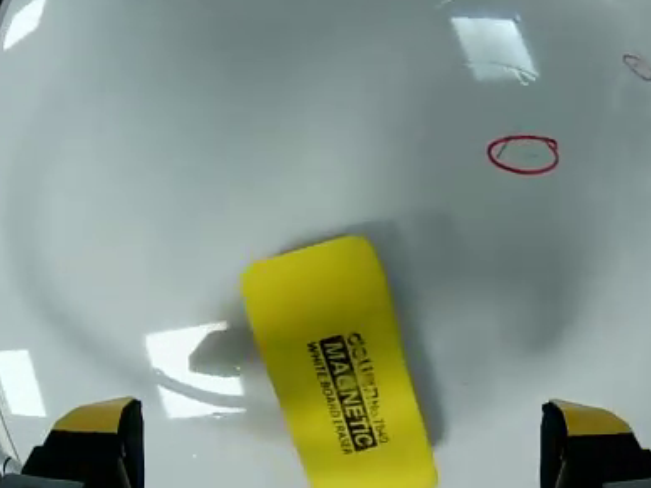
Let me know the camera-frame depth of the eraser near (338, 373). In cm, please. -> approximately 11.5 cm
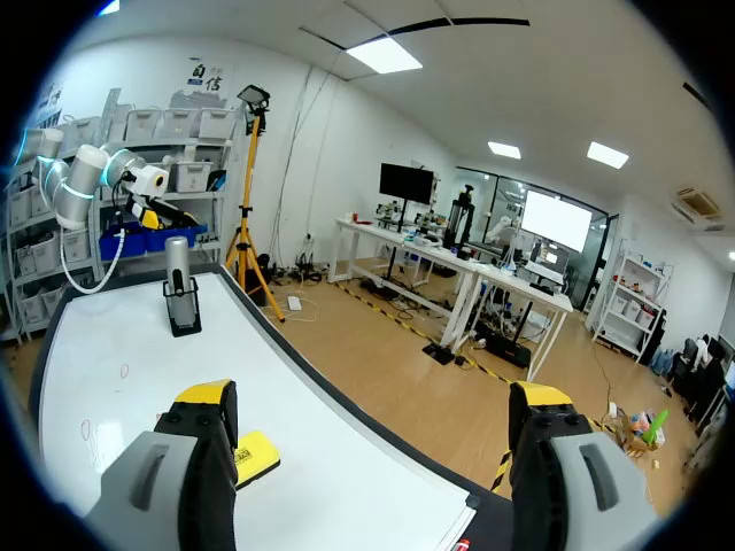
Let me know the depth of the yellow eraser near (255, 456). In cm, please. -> approximately 20.2 cm
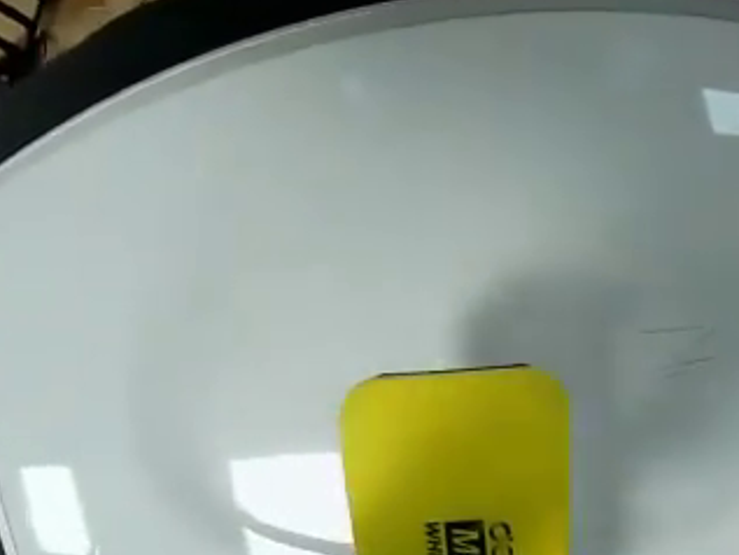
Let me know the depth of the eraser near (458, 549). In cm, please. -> approximately 8.5 cm
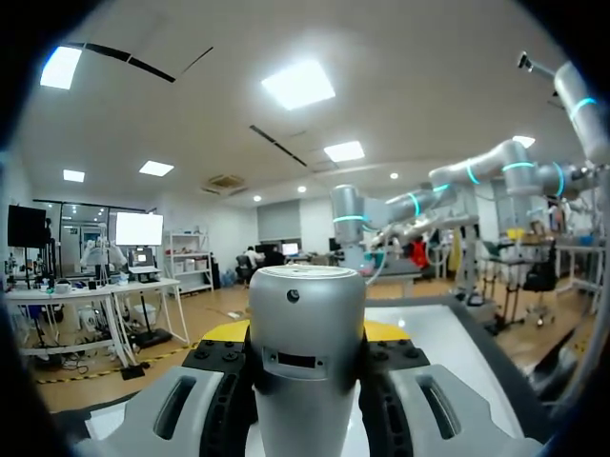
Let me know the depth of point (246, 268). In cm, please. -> approximately 517.2 cm
